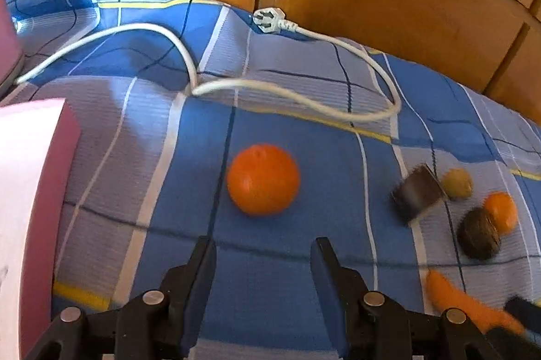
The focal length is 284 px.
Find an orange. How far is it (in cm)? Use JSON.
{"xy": [263, 178], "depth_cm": 14.0}
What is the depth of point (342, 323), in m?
0.068
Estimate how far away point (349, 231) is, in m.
0.159
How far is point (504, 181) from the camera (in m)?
0.204
